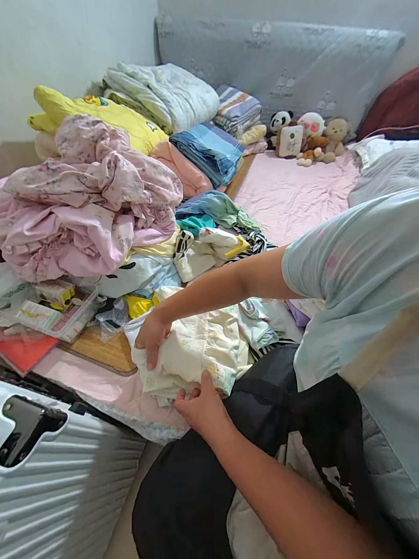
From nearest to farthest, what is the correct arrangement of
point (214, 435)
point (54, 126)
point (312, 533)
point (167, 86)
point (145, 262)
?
point (312, 533) → point (214, 435) → point (145, 262) → point (54, 126) → point (167, 86)

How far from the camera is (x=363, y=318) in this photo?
0.209 m

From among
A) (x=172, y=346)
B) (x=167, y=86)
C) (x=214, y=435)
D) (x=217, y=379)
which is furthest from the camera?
(x=167, y=86)

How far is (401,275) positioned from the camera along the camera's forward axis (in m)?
0.177

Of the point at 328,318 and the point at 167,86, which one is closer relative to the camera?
the point at 328,318

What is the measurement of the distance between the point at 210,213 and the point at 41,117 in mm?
646

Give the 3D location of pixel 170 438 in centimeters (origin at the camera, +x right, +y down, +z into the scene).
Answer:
(-8.7, 35.1, 44.0)

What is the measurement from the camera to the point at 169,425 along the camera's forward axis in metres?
0.450

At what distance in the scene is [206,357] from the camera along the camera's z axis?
0.444 meters

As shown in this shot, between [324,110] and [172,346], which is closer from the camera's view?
[172,346]

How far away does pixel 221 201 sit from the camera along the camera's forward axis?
859mm

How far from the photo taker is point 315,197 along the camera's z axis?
3.665 ft

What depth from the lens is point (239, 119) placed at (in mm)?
1271

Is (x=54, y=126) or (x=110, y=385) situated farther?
(x=54, y=126)

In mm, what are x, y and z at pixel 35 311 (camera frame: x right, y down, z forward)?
(-433, 79, 496)

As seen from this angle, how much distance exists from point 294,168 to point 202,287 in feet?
4.645

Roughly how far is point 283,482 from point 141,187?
0.617 meters

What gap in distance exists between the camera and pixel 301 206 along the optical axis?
3.445ft

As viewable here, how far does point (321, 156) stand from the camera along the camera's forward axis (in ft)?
4.651

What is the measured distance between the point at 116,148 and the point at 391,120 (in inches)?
72.54

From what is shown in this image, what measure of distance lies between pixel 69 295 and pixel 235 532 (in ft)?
1.964

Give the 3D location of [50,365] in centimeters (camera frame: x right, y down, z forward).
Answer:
(-41.4, 22.5, 51.9)

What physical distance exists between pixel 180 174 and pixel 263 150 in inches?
38.49
